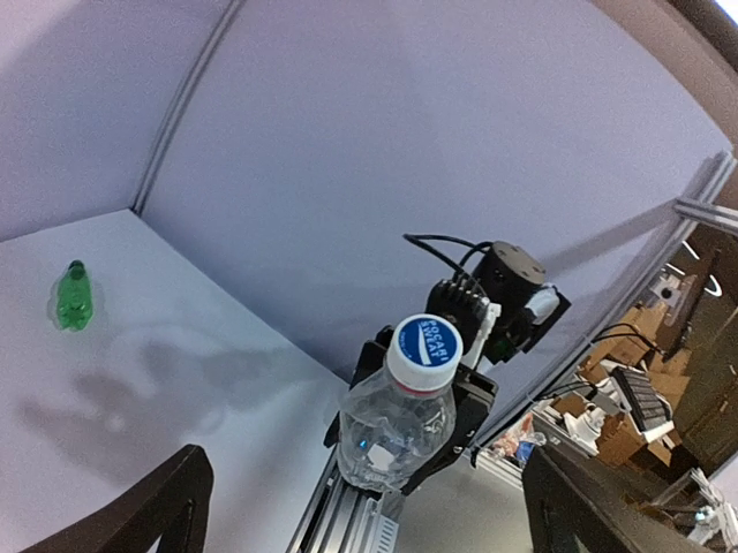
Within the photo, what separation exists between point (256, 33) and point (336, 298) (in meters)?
0.60

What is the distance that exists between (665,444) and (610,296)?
437.1cm

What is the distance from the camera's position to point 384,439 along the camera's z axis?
0.595 ft

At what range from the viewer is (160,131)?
2.601 feet

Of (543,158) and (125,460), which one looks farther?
(543,158)

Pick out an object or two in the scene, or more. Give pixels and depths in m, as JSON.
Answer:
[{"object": "green bottle", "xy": [74, 296], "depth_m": 0.480}, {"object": "cap", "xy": [424, 346], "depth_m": 0.151}]

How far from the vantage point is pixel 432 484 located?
695 millimetres

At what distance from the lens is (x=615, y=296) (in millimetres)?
707

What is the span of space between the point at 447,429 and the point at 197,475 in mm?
130

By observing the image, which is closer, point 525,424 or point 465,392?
point 465,392

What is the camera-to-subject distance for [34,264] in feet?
1.70

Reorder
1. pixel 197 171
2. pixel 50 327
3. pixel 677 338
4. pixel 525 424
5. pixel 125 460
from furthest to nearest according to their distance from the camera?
pixel 525 424 > pixel 197 171 > pixel 677 338 > pixel 50 327 > pixel 125 460

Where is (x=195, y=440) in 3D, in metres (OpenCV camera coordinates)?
(-0.246, 0.244, 0.494)

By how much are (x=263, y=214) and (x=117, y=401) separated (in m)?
0.49

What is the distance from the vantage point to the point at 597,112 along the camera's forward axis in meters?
0.62

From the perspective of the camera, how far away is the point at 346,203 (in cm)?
77.3

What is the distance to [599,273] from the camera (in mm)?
703

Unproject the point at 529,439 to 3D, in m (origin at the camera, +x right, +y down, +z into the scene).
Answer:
(0.469, 0.481, 0.989)
